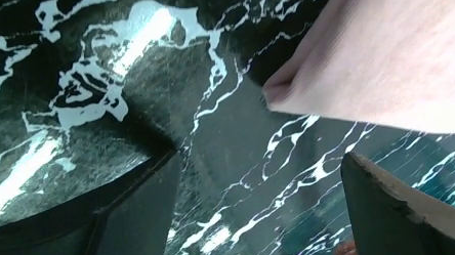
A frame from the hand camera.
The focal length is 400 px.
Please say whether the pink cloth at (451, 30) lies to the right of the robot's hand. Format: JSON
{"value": true}
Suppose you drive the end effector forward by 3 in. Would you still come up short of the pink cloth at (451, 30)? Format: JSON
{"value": false}
